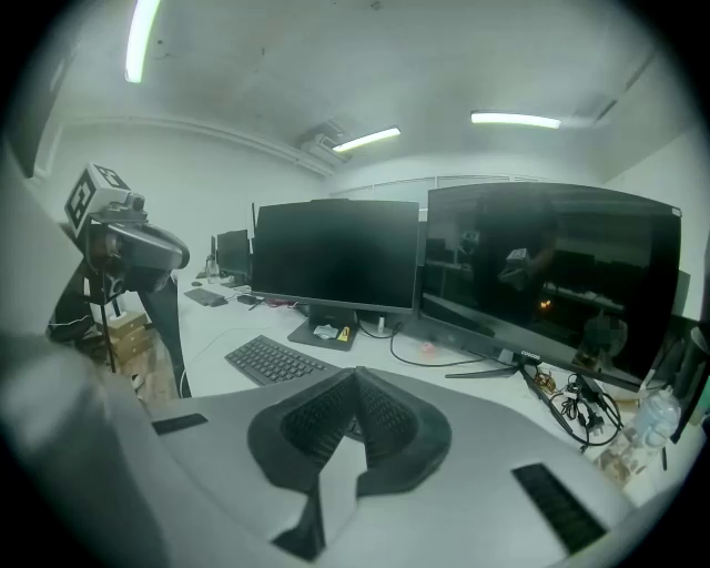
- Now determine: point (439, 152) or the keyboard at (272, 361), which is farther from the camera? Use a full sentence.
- Of point (439, 152) and the keyboard at (272, 361), the more remote from the camera is point (439, 152).
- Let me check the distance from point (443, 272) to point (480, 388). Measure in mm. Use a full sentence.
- The distance from point (443, 272) to point (480, 388) is 302 millimeters.
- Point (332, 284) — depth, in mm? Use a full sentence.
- From the lens, point (332, 284) is about 490 millimeters away.
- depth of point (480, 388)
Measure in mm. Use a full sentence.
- From the viewpoint of this photo, point (480, 388) is 301 millimeters away.
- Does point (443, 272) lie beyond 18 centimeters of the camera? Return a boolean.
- True
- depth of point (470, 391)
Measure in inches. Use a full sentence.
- Seen from the camera, point (470, 391) lies at a depth of 11.9 inches.
